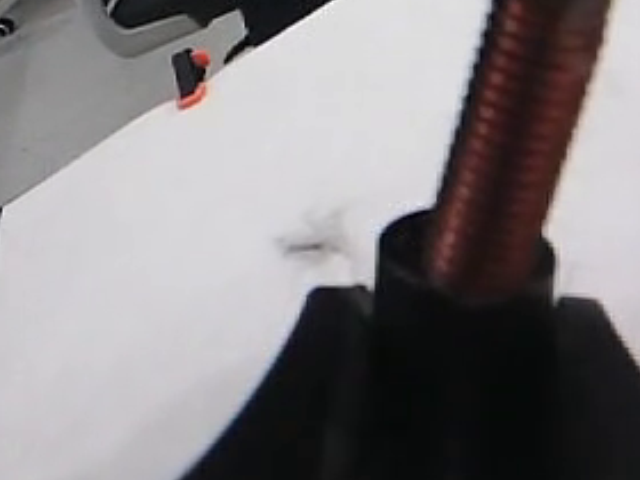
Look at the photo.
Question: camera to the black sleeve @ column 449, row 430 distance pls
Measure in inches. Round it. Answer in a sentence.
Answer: In camera coordinates, the black sleeve @ column 449, row 430 has a depth of 4 inches.

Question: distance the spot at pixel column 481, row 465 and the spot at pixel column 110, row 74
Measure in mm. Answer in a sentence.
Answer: Measured in 3D, the distance from the spot at pixel column 481, row 465 to the spot at pixel column 110, row 74 is 2775 millimeters.

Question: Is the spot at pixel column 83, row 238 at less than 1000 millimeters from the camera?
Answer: Yes

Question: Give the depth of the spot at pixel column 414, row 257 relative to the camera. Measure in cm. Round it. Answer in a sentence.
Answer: From the lens, the spot at pixel column 414, row 257 is about 10 centimeters away.

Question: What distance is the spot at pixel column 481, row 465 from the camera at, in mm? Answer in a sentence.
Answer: From where the picture was taken, the spot at pixel column 481, row 465 is about 102 millimeters away.

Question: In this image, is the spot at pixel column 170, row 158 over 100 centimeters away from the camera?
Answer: No

